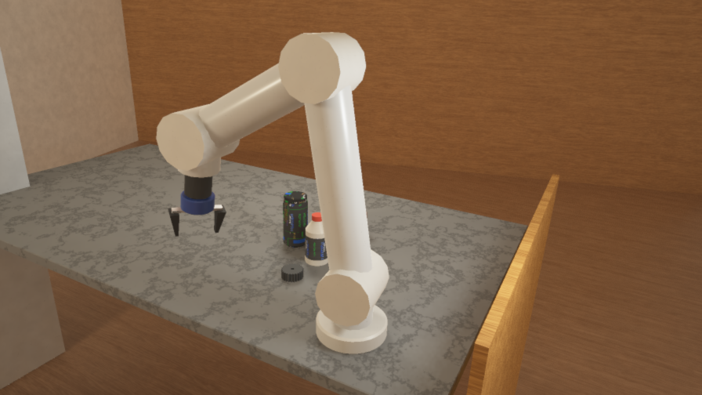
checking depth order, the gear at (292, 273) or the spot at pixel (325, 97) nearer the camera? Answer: The spot at pixel (325, 97)
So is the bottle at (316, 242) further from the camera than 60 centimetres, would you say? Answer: Yes
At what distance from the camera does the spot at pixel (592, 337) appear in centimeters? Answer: Approximately 212.1 centimetres
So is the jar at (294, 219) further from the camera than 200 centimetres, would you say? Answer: No
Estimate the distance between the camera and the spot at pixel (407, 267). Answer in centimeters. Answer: Approximately 121.7 centimetres
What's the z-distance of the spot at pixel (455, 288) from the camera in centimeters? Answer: Approximately 113.0 centimetres
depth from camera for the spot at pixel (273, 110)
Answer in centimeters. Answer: Approximately 82.5 centimetres
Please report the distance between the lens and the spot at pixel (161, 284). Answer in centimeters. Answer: Approximately 110.0 centimetres
